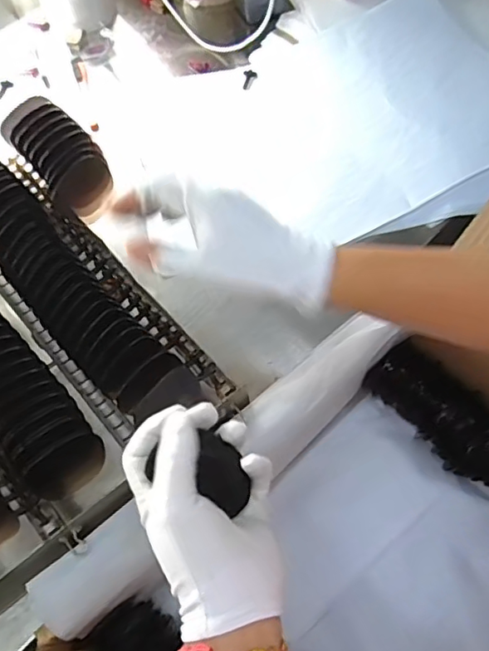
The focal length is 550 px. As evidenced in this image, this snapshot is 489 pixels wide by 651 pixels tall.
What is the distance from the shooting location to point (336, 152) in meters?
0.61

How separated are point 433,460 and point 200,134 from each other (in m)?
0.43

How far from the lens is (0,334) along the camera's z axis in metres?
0.41

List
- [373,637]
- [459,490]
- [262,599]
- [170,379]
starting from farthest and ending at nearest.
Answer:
[459,490] → [373,637] → [170,379] → [262,599]

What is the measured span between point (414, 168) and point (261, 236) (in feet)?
1.02

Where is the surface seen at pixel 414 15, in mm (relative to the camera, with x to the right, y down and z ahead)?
(201, -356, 679)

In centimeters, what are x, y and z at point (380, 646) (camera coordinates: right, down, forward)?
(11.6, 27.4, 43.7)

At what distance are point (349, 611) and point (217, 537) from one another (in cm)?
23.3

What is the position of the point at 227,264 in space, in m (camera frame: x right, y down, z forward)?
(-0.010, -0.034, 0.339)

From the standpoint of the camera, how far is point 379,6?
0.70 metres

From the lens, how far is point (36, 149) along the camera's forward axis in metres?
0.48

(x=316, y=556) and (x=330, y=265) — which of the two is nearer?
(x=330, y=265)

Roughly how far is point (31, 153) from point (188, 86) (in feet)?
0.90

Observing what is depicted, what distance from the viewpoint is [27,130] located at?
495 mm

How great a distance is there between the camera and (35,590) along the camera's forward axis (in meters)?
0.37

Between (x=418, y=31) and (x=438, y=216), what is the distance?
25.2 centimetres

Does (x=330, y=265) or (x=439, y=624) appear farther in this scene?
(x=439, y=624)

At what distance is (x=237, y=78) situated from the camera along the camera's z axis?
0.68m

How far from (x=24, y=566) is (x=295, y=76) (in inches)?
22.71

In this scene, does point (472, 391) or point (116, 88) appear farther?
point (116, 88)

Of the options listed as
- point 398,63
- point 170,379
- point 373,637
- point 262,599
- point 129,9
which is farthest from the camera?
point 129,9

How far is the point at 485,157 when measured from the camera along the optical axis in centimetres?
57.4

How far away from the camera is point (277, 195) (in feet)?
1.97
